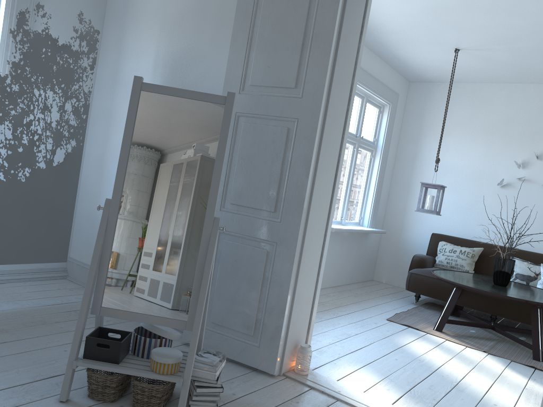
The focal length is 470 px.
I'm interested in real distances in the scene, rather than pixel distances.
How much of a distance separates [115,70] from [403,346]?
10.6ft

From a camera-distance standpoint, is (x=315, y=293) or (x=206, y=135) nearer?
(x=206, y=135)

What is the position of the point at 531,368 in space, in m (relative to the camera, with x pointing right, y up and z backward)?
(2.07, -1.24, -3.75)

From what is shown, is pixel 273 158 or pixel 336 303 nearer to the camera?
pixel 273 158

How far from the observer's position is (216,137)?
2.23 metres

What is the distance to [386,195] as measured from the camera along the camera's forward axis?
6.55m

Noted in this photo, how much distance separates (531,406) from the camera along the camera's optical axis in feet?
9.63

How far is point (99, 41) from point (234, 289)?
2539 millimetres

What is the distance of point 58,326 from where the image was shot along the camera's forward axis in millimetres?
2933

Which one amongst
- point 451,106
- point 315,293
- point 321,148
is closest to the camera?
point 321,148

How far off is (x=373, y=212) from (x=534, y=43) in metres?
2.59

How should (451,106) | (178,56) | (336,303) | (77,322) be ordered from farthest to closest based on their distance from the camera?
1. (451,106)
2. (336,303)
3. (178,56)
4. (77,322)

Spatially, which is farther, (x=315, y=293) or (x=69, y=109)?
(x=69, y=109)

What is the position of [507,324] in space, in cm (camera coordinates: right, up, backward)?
(264, -125, -526)

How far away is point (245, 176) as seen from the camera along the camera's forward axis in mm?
2806

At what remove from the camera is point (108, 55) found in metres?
3.91

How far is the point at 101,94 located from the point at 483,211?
4620mm

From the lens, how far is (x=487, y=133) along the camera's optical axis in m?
5.90

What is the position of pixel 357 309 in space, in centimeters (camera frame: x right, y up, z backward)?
(87, -98, -472)

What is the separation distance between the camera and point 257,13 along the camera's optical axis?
2804 millimetres

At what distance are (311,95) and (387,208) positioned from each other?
4258mm

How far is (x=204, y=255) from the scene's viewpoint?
2.20m

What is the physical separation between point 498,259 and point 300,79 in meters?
2.99
